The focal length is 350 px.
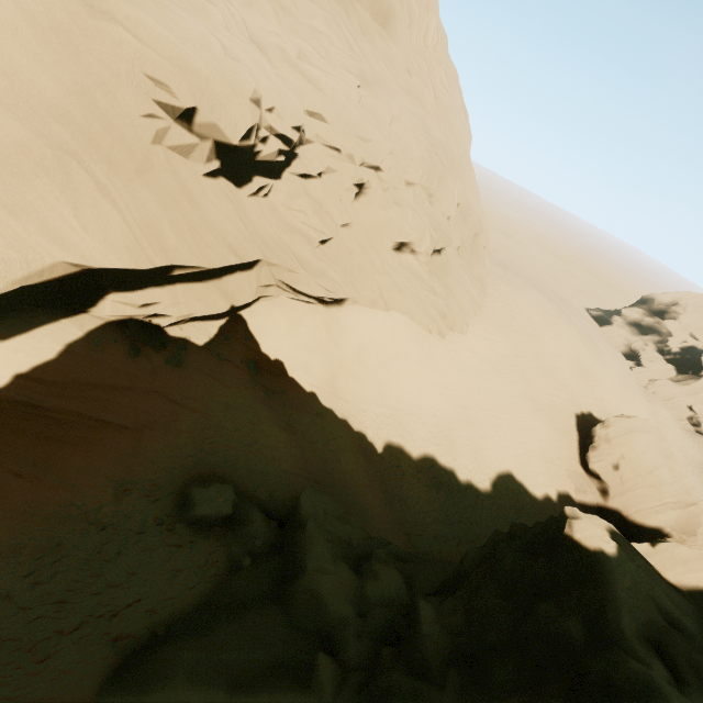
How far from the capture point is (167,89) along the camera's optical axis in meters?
10.6

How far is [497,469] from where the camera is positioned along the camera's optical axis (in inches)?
971

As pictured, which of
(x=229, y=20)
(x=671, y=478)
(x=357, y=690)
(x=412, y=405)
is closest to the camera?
(x=357, y=690)

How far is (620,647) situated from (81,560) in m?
12.9

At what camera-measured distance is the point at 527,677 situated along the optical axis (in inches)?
293

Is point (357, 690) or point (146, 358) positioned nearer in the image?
point (357, 690)

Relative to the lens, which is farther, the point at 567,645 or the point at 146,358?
the point at 146,358

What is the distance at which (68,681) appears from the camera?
7.65 m

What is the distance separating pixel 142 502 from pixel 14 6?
43.7ft

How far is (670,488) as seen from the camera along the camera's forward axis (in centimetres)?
2656

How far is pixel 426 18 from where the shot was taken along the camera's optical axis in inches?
976

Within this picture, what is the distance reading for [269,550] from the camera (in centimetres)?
1155

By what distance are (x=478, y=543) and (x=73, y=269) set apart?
22.0 metres

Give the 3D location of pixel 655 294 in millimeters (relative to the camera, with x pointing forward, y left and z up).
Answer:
(74688, -64535, 12020)

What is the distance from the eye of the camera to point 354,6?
20812 mm

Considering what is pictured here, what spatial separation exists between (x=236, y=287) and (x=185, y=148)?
574 cm

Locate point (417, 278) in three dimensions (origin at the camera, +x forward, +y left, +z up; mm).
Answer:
(26703, -5049, 5549)

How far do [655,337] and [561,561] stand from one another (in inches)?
3193

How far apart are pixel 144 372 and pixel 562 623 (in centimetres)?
1449

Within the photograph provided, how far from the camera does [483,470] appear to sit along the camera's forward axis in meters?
24.2

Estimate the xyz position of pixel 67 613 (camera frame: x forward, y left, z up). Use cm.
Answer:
(856, 692, -638)

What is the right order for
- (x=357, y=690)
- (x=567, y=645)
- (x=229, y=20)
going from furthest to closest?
(x=229, y=20), (x=357, y=690), (x=567, y=645)

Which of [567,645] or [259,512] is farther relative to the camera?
[259,512]
